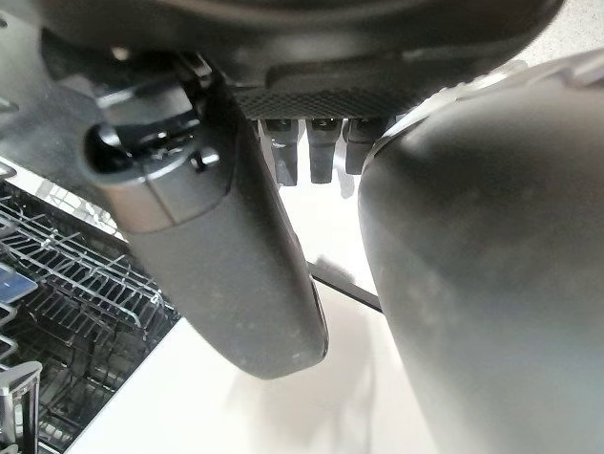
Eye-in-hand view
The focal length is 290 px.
The spot at (269, 374) nearer to the lens than the spot at (134, 204)? Reply YES or NO.
NO
Camera distance of the spot at (500, 198), in cm?
8.6
Would you say the spot at (429, 374) lies more than 4.5cm from where the camera is? Reply YES or NO.
YES
Find the distance between the spot at (500, 198) and the spot at (535, 160). (Unit: cm)
1.4
